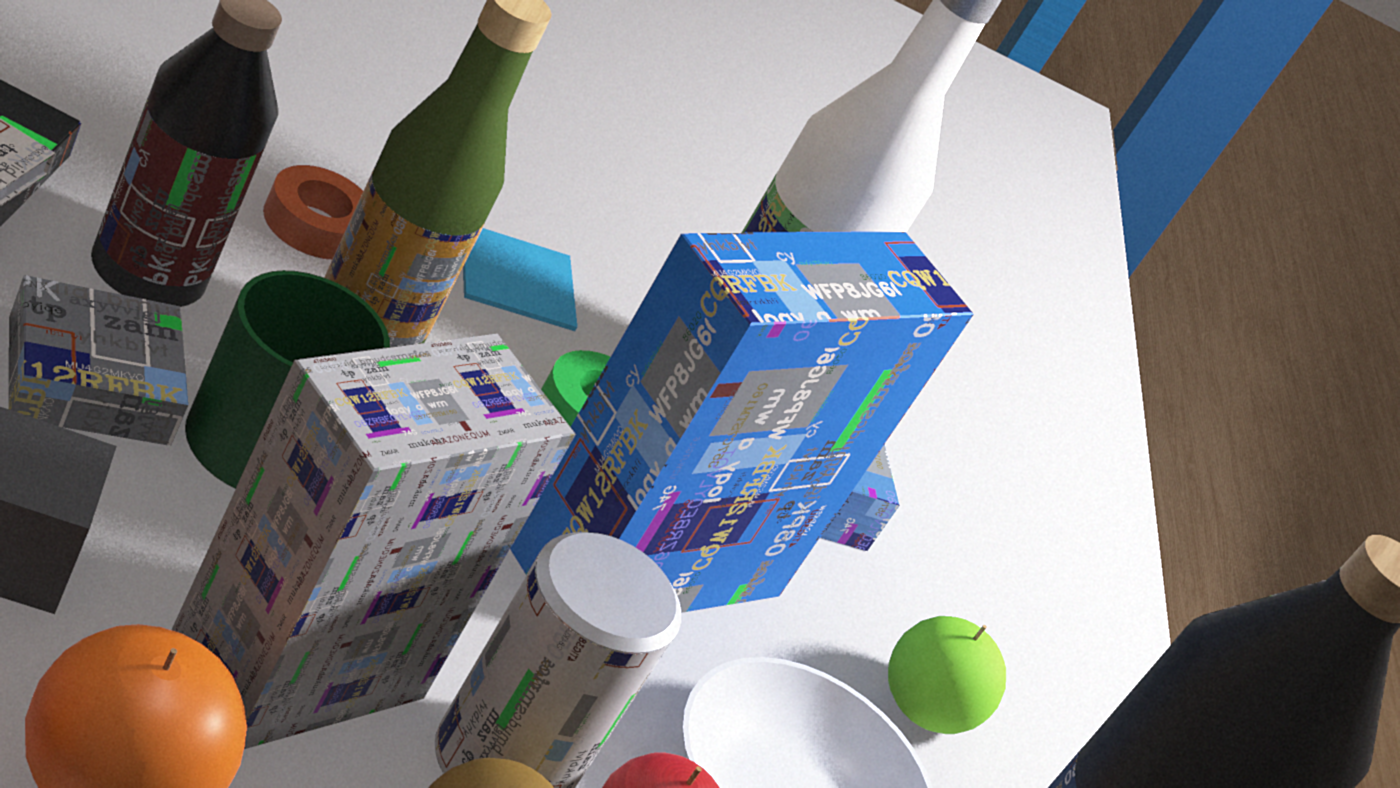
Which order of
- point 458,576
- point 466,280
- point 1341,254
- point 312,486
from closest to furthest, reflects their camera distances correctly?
point 312,486 → point 458,576 → point 466,280 → point 1341,254

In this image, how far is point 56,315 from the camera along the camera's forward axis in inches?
39.13

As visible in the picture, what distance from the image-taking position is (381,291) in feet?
3.436

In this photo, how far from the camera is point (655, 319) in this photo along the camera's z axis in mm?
966

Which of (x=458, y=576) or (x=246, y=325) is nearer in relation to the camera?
(x=458, y=576)

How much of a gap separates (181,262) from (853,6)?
0.820 meters

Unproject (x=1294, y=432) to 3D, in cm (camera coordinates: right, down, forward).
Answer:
(100.3, 6.5, 360.1)

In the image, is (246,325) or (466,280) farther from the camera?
(466,280)

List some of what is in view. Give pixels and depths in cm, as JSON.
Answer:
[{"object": "bottle", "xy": [438, 178], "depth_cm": 100.9}]

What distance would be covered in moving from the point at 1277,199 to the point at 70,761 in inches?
151.26

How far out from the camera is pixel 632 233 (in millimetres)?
1331

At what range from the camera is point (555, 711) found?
0.883 metres

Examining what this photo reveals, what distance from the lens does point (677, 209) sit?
137.7cm

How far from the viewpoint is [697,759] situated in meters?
0.988

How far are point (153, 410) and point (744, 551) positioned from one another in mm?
296

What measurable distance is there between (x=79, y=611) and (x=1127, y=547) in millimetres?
671

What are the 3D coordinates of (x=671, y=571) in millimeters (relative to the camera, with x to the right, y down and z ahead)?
(-14, 87, 1045)

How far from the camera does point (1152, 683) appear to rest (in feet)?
2.765
